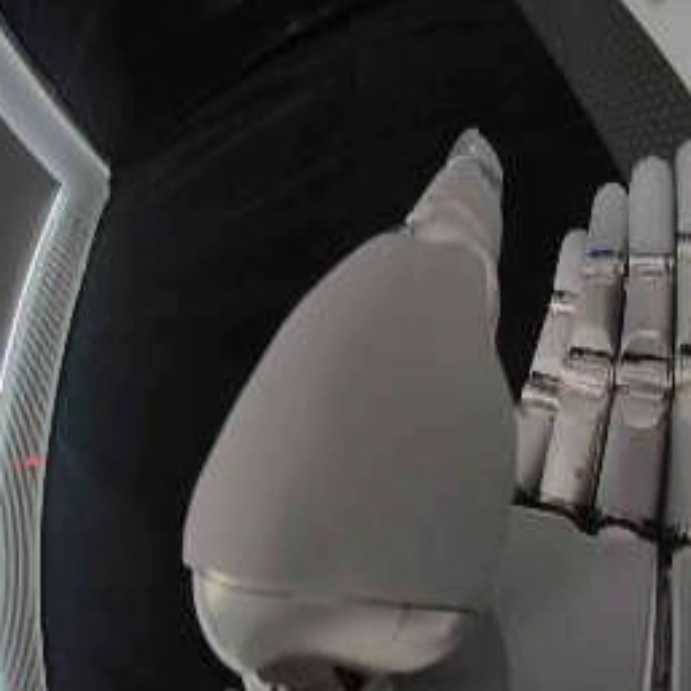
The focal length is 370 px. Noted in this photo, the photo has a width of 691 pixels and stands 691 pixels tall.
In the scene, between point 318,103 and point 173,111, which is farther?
point 173,111

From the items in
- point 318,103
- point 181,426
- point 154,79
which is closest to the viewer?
point 181,426

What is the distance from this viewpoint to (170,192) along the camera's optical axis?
5.028ft

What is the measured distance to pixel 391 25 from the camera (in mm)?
1314

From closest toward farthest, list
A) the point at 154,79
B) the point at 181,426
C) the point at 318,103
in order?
the point at 181,426 < the point at 318,103 < the point at 154,79

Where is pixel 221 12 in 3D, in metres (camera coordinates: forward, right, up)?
(1.446, -0.675, 1.191)

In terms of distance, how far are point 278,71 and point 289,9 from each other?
0.250 m

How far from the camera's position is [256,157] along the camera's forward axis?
4.254ft

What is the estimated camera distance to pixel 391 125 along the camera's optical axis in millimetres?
1033

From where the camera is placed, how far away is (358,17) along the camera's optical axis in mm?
1471

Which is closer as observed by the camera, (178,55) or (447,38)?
(447,38)

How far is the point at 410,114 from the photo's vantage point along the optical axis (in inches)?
40.10

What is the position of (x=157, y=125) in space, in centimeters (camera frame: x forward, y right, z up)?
(186.3, -112.9, 92.3)

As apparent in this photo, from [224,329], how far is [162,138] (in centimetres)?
140.7

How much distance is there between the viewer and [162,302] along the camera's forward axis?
1.223 meters

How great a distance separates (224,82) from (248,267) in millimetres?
1174

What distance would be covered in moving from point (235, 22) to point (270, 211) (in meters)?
1.001

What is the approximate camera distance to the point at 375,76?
118.8cm

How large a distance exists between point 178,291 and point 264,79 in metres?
0.934

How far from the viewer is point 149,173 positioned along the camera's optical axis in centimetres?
175.4

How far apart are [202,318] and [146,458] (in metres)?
0.353

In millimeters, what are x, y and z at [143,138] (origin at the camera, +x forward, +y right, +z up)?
(1881, -1215, 869)
